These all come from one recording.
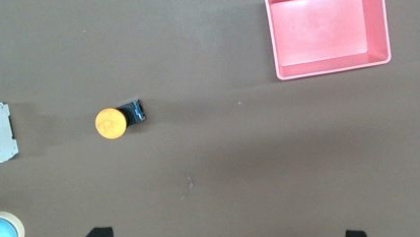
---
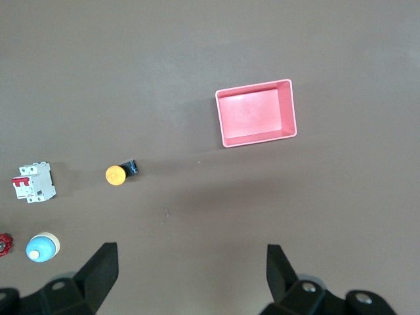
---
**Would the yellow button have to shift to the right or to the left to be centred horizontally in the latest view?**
Right.

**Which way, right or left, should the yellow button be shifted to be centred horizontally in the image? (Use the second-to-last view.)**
Right.

